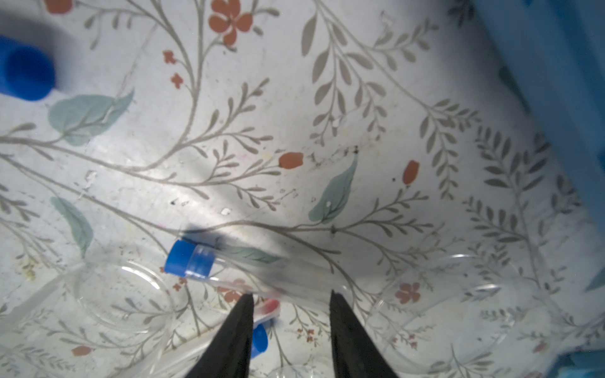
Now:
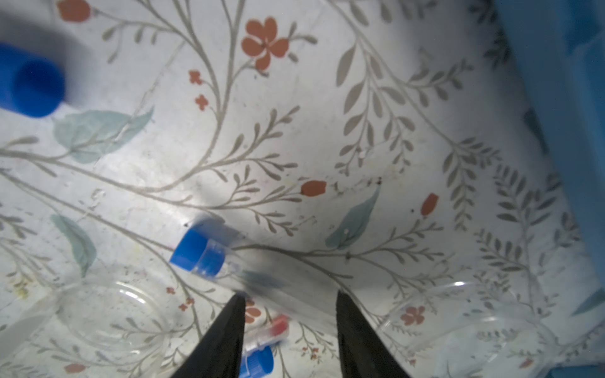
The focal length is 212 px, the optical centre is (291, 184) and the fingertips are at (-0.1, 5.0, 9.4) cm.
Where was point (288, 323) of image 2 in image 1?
[279, 301]
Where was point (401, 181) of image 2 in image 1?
[378, 149]
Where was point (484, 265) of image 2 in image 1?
[478, 236]
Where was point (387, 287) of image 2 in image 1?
[377, 262]
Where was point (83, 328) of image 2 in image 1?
[88, 309]
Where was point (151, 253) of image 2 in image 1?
[143, 232]
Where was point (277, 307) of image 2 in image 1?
[267, 288]
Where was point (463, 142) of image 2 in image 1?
[437, 105]
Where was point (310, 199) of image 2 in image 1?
[289, 171]
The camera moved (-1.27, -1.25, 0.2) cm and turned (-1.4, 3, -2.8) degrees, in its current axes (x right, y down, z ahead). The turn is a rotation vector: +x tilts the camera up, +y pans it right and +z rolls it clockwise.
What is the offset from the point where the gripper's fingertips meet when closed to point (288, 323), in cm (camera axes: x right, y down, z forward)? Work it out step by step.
Same point in image 1: (279, 301)
Lens distortion: small
Without the rotation = (279, 301) rotated by (1.4, -3, 2.8) degrees = (263, 294)
Shift in y = 294 - 323 = -29 px
Pixels from centre = 294 - 184 = 110 px
Depth = (focal length * move down - pixels from centre * move ahead) / shift = (212 * (-1.25) - 110 * 0.2) / (-29) = (-265 - 22) / (-29) = -287 / (-29) = 9.9 cm
Right of the camera ~ -0.1 cm
Down from the camera ~ 6.1 cm
Offset = (right, down, depth) - fingertips = (-0.1, 6.1, 9.9) - (-0.1, 5.0, 9.4) = (0.0, 1.1, 0.5) cm
If I closed now, would that point be between the fingertips? maybe
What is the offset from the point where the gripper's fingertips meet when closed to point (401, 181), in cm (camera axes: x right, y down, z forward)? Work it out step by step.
Same point in image 1: (378, 149)
Lens distortion: small
Without the rotation = (378, 149) rotated by (1.4, -3, 2.8) degrees = (367, 148)
Shift in x = 367 - 401 = -34 px
Pixels from centre = 367 - 291 = 76 px
Depth = (focal length * move right - pixels from centre * move ahead) / shift = (212 * (-1.27) - 76 * 0.2) / (-34) = (-269.24 - 15.2) / (-34) = -284.44 / (-34) = 8.4 cm
Right of the camera = (x - centre x) * depth / focal length = (401 - 291) * 8.4 / 212 = 4.4 cm
Down from the camera = (y - centre y) * depth / focal length = (181 - 184) * 8.4 / 212 = -0.1 cm
Offset = (right, down, depth) - fingertips = (4.4, -0.1, 8.4) - (-0.1, 5.0, 9.4) = (4.5, -5.1, -1.0) cm
If I closed now, would that point be between the fingertips? no
